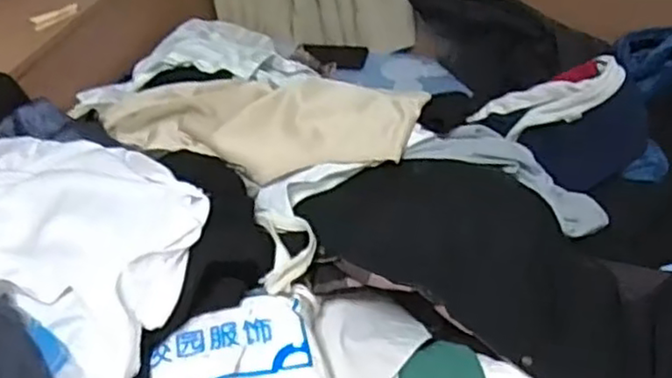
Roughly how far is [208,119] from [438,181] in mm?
355

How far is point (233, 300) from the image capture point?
73.9 centimetres

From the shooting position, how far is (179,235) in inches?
29.16

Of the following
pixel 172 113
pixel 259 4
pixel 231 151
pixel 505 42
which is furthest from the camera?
pixel 259 4

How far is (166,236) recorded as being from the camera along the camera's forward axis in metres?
0.742

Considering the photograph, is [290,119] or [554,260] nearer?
[554,260]

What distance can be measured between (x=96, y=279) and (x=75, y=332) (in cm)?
5.9

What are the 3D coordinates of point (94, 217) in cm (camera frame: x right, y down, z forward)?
(-27.7, 3.4, 80.2)

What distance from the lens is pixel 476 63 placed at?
4.353ft

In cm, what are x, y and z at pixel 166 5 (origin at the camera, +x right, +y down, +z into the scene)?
(-34.7, -37.5, 144.7)

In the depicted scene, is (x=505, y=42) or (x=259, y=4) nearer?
(x=505, y=42)

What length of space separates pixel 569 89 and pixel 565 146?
0.095 metres

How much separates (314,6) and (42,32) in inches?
21.03

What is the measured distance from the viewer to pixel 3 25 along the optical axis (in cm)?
128.6

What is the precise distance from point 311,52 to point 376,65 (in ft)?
0.459

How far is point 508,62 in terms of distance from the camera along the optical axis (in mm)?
1244

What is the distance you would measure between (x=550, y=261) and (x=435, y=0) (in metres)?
0.701

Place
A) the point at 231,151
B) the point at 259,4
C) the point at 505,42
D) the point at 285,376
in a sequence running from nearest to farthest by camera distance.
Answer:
the point at 285,376 → the point at 231,151 → the point at 505,42 → the point at 259,4

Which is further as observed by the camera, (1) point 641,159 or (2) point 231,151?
(1) point 641,159

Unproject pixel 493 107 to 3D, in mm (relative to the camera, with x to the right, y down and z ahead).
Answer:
(257, -132, 1101)

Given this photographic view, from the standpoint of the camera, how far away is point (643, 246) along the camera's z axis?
0.996 metres

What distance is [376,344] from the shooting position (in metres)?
0.779

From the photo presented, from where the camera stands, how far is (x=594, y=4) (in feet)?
6.959
